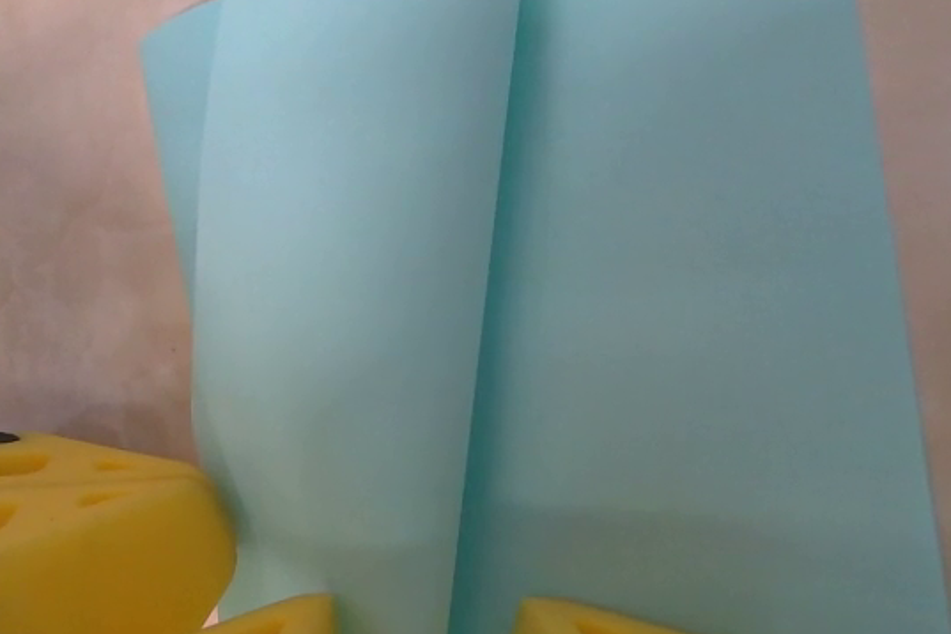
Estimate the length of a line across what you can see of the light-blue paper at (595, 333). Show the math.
True size ≈ 8.7 cm
Endpoints: (196, 391), (899, 289)
Size in the image = √((899 - 196)² + (391 - 289)²) = 710 px
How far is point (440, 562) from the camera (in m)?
0.091
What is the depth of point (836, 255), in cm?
6.6
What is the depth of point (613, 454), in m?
0.079
